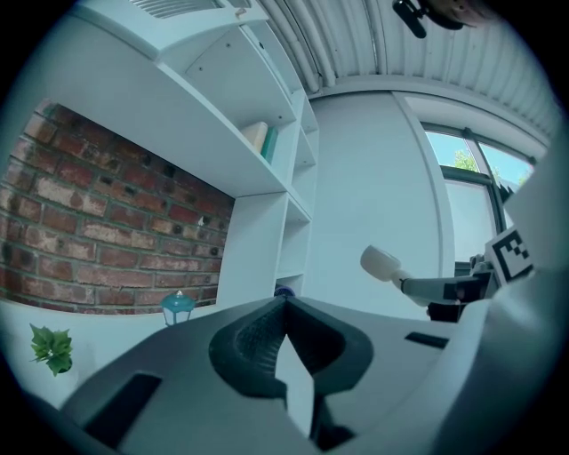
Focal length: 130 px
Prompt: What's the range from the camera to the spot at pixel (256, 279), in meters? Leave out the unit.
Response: 0.383

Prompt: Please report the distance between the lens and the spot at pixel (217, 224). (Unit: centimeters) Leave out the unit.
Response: 55.0

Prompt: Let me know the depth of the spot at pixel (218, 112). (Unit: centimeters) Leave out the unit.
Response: 16.6

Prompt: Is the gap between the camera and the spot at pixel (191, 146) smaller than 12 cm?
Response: Nope.

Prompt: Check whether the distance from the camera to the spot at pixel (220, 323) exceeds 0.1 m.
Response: Nope.

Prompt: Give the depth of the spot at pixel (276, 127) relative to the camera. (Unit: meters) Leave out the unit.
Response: 0.494

